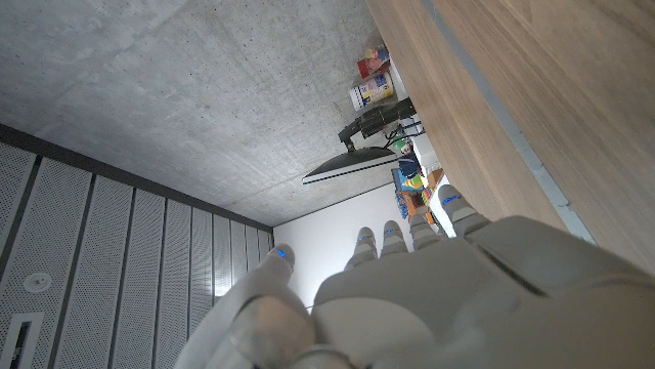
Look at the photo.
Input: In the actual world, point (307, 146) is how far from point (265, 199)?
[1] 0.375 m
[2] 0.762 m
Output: 2
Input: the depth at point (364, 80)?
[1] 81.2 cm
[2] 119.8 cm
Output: 2
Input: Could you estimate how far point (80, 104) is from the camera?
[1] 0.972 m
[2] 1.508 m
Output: 1
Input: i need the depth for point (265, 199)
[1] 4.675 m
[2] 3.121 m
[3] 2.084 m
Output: 3
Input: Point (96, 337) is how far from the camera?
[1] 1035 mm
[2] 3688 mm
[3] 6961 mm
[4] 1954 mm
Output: 1
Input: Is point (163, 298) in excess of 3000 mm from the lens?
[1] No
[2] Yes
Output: 1
